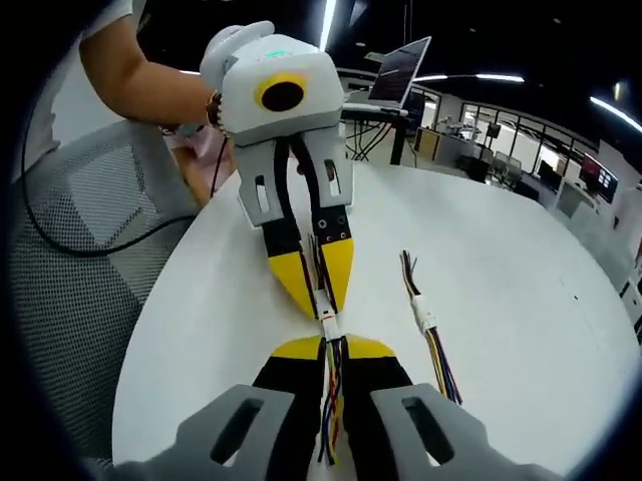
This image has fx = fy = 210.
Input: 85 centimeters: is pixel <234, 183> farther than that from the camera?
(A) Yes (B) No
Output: (B)
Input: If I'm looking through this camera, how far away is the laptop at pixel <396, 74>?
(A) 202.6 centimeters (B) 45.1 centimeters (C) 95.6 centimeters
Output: (B)
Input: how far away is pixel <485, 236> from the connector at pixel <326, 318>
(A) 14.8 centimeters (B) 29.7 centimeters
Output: (B)
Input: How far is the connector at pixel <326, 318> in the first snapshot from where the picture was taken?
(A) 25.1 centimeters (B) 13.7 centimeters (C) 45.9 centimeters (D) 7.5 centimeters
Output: (B)
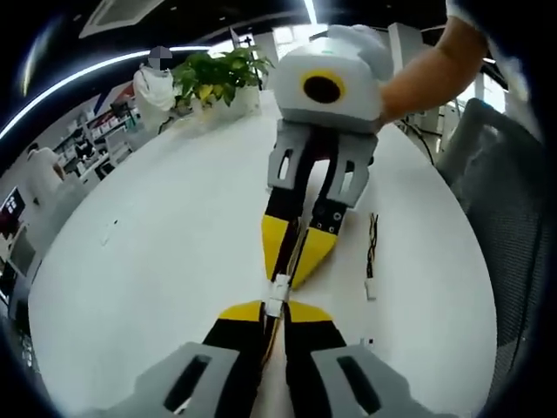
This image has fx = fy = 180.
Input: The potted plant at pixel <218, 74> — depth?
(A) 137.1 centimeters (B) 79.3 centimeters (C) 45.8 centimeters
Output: (C)
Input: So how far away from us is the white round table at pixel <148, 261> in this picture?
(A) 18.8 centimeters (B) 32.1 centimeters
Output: (A)
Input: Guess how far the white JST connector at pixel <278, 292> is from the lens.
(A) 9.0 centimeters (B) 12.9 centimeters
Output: (B)
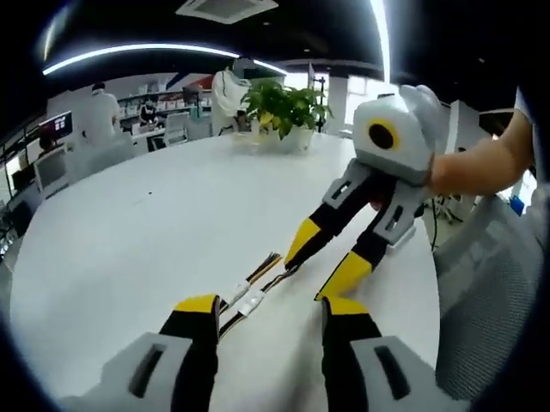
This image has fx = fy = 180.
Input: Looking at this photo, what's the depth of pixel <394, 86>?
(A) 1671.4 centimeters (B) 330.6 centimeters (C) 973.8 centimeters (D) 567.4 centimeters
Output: (B)
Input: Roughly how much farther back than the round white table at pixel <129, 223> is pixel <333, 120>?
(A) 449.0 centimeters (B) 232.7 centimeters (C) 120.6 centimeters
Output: (A)
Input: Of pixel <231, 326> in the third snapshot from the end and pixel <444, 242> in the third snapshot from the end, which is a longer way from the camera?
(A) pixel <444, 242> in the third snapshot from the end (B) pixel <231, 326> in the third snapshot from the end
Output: (A)
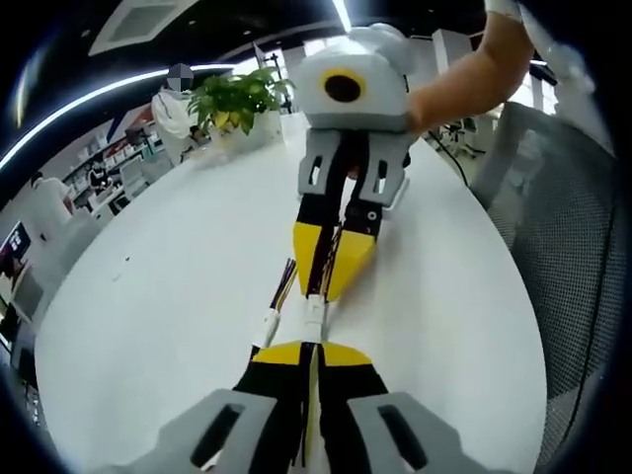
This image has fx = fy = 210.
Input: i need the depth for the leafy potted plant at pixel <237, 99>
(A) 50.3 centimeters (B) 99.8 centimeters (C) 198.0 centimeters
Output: (A)
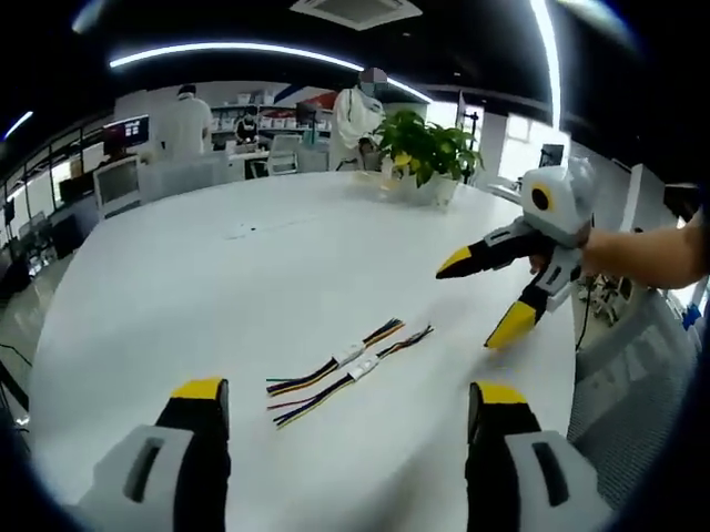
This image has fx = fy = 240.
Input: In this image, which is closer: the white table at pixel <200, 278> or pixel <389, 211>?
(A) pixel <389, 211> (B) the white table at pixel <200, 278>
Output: (B)
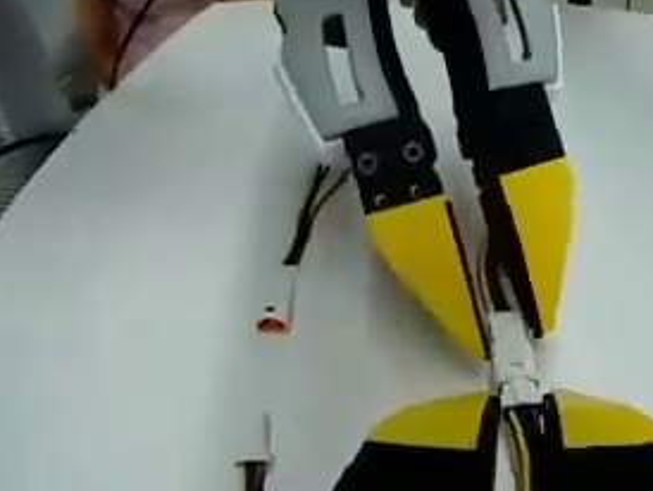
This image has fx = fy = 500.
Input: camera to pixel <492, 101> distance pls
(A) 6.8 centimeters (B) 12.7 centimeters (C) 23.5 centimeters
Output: (B)
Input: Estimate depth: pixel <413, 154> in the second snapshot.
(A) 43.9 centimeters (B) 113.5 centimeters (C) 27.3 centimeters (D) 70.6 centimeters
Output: (C)
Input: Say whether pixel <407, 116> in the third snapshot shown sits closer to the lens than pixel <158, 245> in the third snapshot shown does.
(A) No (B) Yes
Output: (B)
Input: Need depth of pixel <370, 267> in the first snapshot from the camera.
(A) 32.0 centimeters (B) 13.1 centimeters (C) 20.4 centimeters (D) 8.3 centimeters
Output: (C)
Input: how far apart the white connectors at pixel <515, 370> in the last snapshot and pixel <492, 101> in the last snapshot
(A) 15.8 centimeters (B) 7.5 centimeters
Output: (B)
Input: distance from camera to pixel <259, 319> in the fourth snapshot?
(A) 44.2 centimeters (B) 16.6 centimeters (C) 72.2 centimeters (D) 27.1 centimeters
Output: (B)
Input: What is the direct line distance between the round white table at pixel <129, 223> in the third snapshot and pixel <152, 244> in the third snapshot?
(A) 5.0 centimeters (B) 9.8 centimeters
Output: (B)
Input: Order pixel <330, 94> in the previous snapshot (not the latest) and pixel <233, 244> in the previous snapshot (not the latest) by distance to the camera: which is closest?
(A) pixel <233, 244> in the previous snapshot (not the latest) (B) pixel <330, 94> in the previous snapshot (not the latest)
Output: (A)
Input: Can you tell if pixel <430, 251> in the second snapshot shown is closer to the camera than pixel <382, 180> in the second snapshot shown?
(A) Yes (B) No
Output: (A)
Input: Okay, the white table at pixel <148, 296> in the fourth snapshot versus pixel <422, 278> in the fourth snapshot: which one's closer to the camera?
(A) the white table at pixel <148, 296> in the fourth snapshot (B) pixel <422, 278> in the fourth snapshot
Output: (B)
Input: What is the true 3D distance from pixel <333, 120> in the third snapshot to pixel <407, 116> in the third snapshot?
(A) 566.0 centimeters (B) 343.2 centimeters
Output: (A)
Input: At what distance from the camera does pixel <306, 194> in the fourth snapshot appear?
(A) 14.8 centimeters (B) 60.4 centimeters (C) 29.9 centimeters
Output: (A)
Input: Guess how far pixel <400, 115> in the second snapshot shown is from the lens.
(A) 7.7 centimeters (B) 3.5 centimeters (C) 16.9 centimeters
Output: (C)
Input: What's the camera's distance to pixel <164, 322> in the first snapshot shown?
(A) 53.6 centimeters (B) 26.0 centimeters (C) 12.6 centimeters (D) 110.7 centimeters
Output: (C)
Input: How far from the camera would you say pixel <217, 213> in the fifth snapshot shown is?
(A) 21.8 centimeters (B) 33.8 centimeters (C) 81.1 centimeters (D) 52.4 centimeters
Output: (D)
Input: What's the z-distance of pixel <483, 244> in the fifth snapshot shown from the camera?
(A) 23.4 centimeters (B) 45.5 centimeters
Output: (A)
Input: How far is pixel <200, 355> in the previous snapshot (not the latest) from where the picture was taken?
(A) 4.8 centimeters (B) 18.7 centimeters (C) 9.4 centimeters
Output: (B)
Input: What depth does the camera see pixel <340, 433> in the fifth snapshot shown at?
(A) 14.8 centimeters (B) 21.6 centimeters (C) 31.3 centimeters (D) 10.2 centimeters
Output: (A)
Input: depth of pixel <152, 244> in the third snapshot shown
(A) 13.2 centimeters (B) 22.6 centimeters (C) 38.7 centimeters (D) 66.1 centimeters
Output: (B)
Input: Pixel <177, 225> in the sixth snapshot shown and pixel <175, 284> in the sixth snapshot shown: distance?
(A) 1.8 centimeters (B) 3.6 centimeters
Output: (B)
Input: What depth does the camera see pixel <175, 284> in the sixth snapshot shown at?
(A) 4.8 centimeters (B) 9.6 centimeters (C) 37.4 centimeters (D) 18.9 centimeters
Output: (D)
